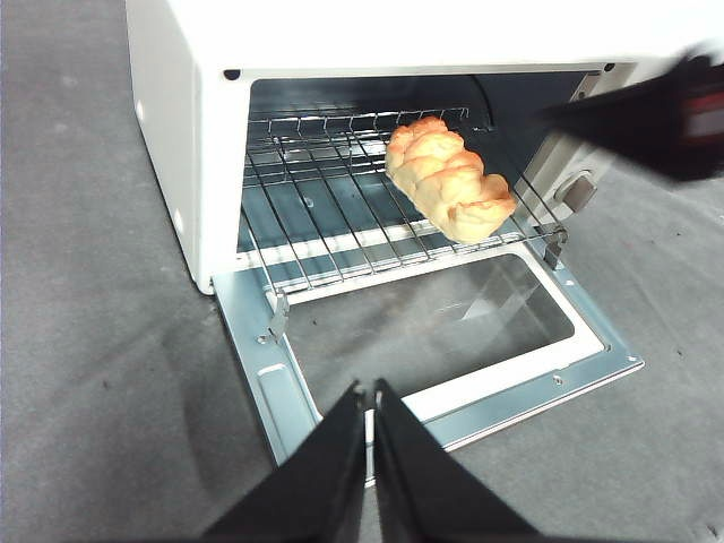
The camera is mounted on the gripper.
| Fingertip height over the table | 21 cm |
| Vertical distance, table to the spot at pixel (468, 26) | 21 cm |
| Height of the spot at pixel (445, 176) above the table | 12 cm |
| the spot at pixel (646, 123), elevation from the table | 21 cm |
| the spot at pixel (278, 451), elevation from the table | 4 cm |
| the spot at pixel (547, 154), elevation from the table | 11 cm |
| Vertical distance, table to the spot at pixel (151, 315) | 0 cm |
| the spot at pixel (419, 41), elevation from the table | 21 cm |
